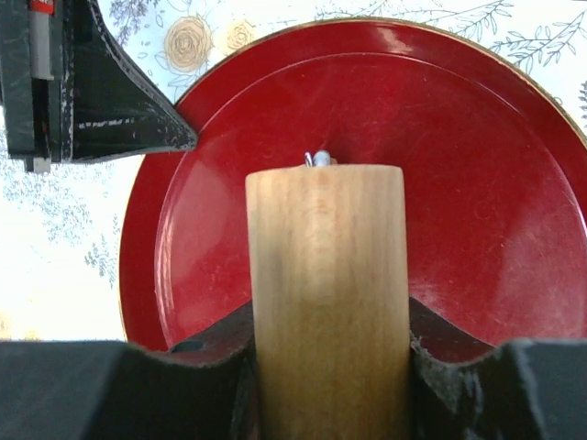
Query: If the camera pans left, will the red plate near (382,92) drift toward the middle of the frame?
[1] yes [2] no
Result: [2]
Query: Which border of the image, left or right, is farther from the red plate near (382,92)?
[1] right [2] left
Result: [2]
